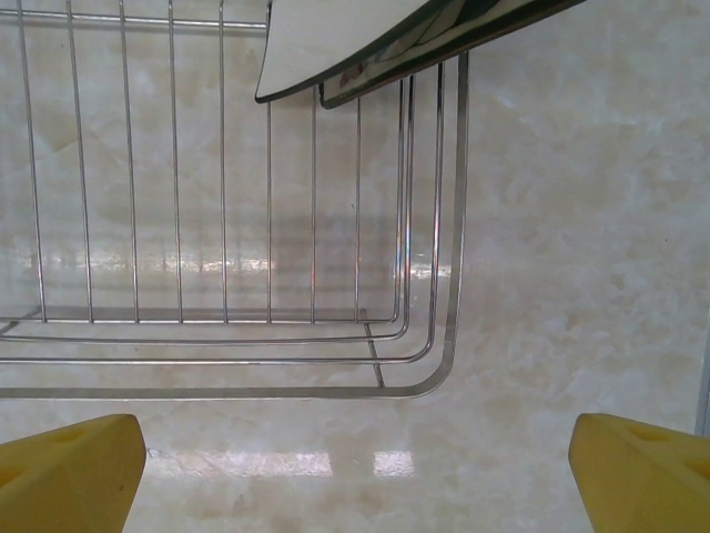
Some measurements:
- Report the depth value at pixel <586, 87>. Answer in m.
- 0.320 m
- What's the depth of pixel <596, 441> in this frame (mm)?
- 85 mm
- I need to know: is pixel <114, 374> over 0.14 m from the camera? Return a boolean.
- True
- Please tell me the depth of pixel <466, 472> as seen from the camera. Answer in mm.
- 351 mm
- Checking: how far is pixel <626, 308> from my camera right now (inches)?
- 13.5 in
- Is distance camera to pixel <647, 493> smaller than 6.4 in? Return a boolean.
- True
